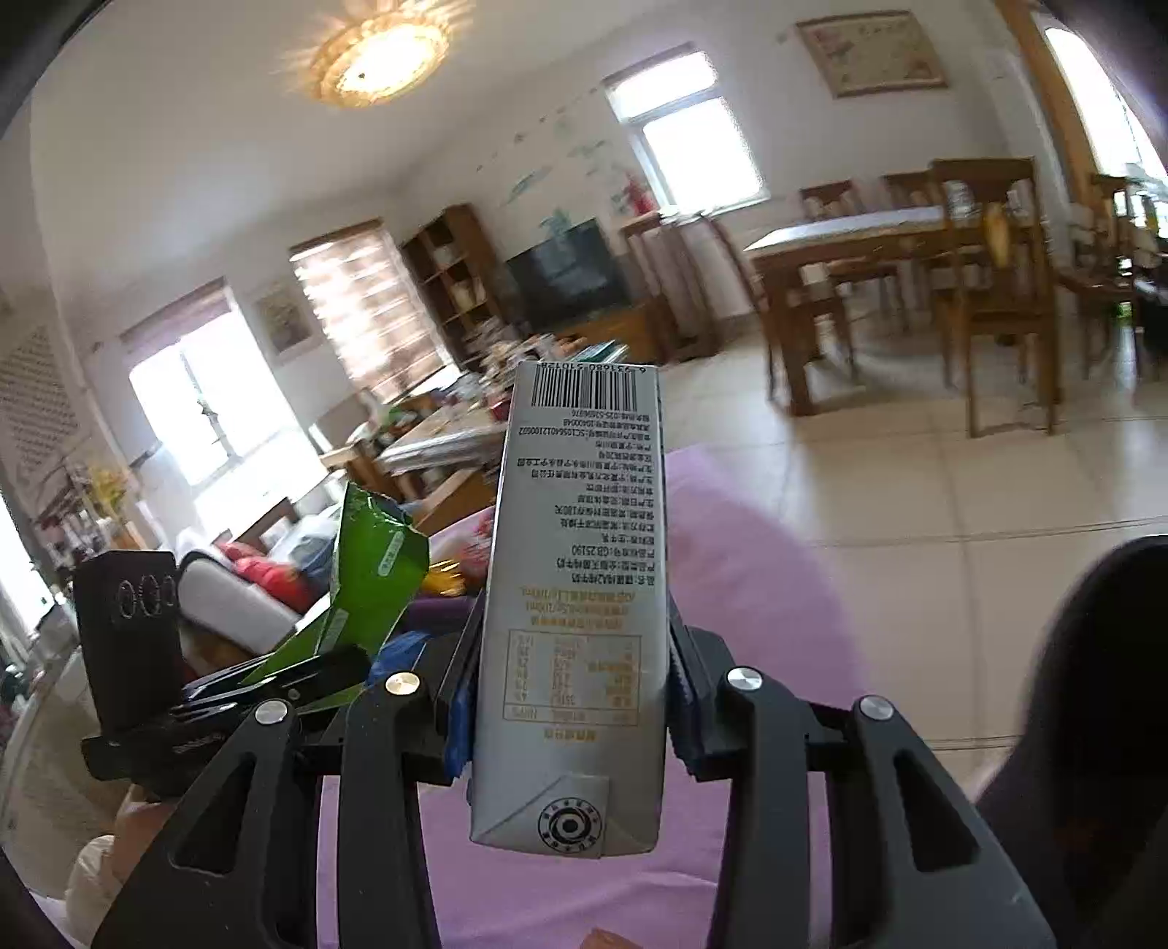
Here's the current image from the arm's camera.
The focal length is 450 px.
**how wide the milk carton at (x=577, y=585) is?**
38 mm wide.

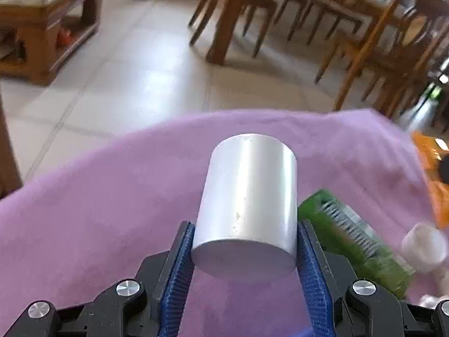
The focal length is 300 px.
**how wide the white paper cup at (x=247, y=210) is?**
39 mm wide.

